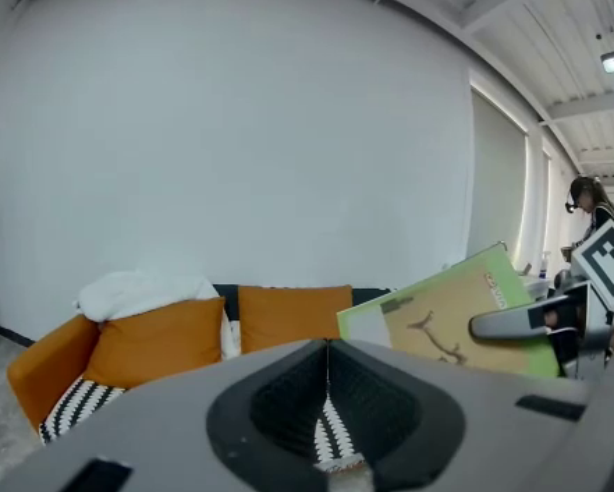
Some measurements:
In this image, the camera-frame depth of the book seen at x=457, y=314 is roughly 20.4 centimetres.
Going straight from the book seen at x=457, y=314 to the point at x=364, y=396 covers 19.9 centimetres.
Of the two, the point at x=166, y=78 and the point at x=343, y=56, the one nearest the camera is the point at x=166, y=78.
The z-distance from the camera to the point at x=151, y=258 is 88.6 centimetres.
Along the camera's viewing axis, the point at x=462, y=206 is 130.0 centimetres out.
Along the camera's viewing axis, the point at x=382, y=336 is 25.4 centimetres out.
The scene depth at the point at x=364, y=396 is 7.4 centimetres.
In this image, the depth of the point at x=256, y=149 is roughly 94.5 centimetres.
